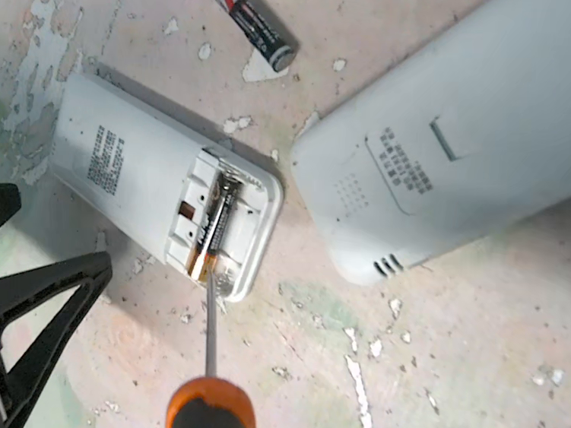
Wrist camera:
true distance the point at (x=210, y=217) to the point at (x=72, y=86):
0.11 m
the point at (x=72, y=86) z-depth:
0.25 m
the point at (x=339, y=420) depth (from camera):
0.20 m
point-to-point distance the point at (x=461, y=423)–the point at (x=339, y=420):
0.04 m
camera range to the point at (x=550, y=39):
0.15 m
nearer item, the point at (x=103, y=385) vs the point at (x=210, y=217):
the point at (x=210, y=217)
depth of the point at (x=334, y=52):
0.19 m
